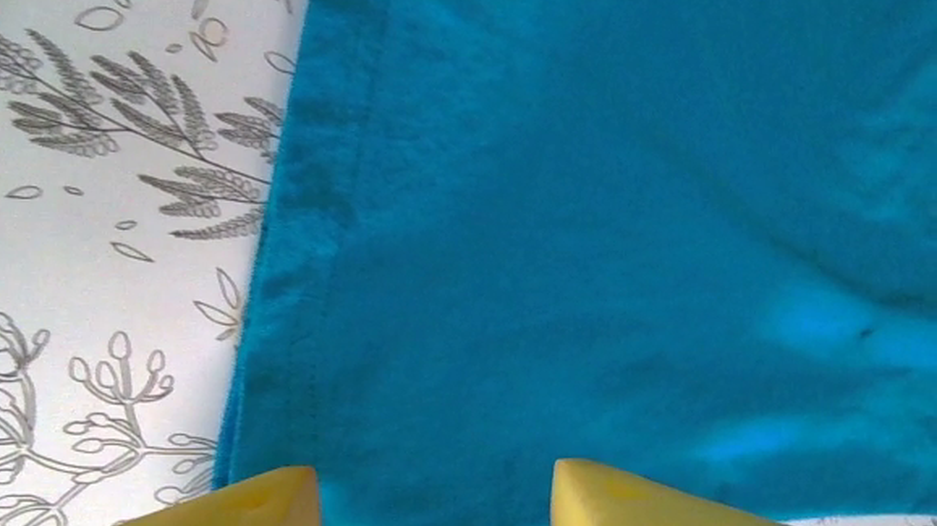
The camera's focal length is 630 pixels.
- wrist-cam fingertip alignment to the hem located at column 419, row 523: 0.3 centimetres left / 7.0 centimetres down
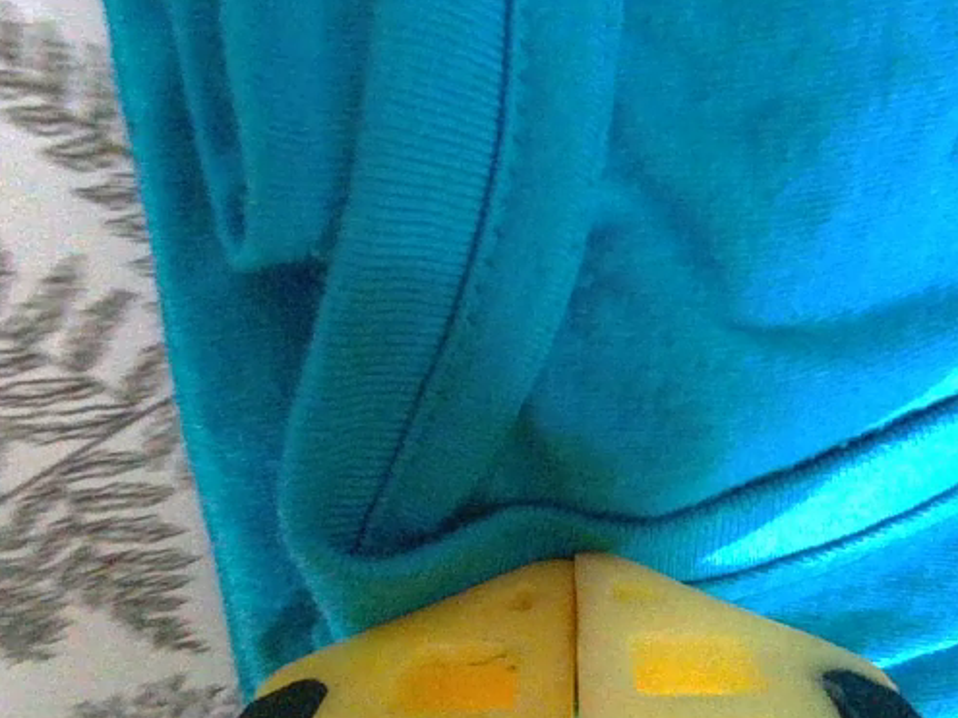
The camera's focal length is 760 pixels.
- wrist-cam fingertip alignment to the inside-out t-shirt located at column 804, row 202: 2.6 centimetres right / 4.6 centimetres up
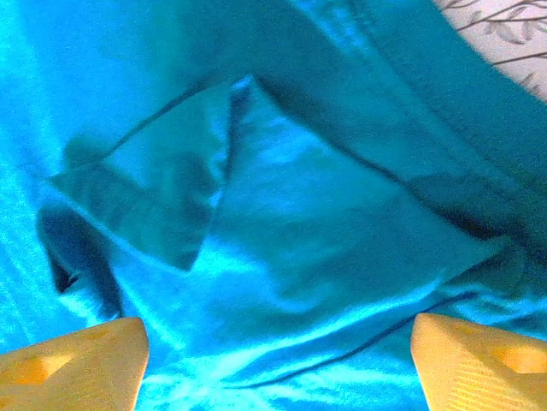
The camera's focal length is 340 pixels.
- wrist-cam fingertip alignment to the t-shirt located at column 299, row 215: 0.7 centimetres right / 1.8 centimetres up
